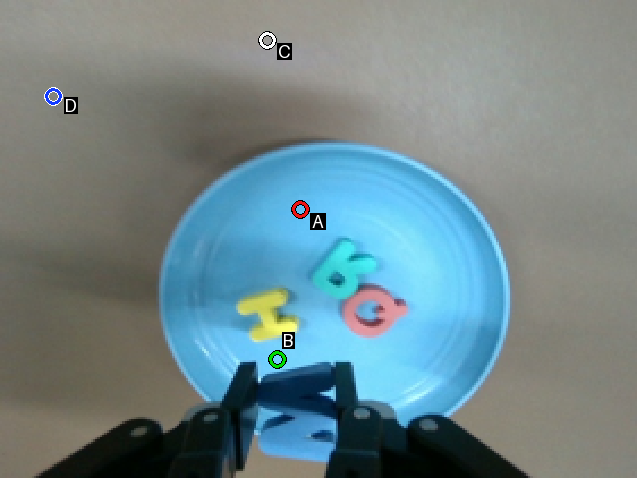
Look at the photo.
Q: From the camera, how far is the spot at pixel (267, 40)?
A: 195 mm
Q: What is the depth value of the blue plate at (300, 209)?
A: 218 mm
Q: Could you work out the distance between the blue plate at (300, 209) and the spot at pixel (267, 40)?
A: 89 mm
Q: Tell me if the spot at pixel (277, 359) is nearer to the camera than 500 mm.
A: yes
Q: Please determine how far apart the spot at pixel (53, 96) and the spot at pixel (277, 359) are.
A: 201 mm
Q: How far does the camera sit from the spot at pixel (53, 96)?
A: 208 mm
